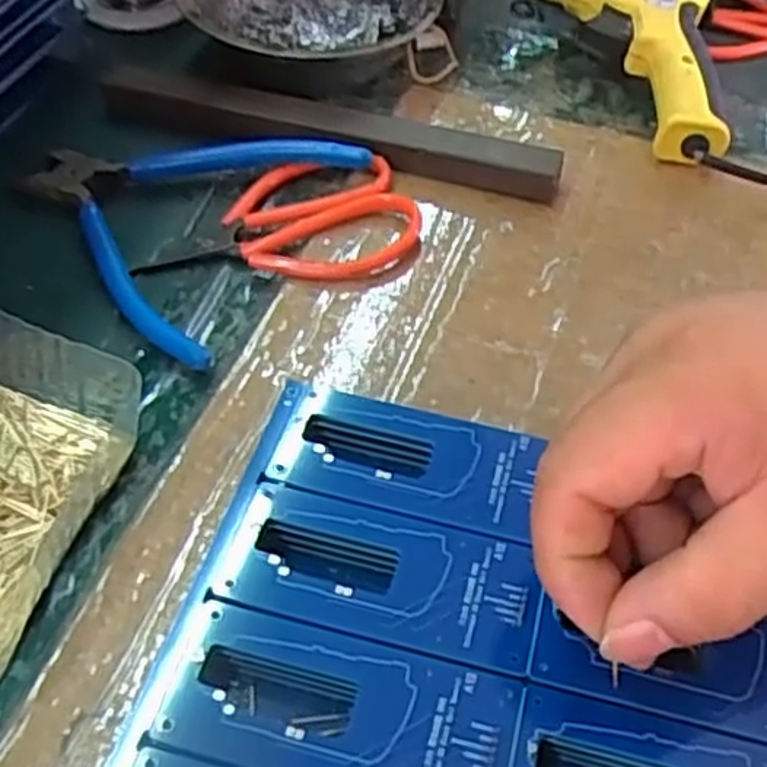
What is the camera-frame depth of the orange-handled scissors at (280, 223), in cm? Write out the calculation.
Edges: (134, 269), (420, 240)
Physical size across the view ≈ 12.0 cm
Size in the image = sqrt((420 - 134)^2 + (269 - 240)^2) = 287 px
Focal length ≈ 910 px
Depth = focal length * physical size / size in the image = 910 * 12.0 / 287 = 38.0 cm
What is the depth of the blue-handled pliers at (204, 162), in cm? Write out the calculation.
Edges: (37, 173), (365, 171)
Physical size across the view ≈ 13.7 cm
Size in the image = sqrt((365 - 37)^2 + (173 - 171)^2) = 328 px
Depth = focal length * physical size / size in the image = 910 * 13.7 / 328 = 38.0 cm
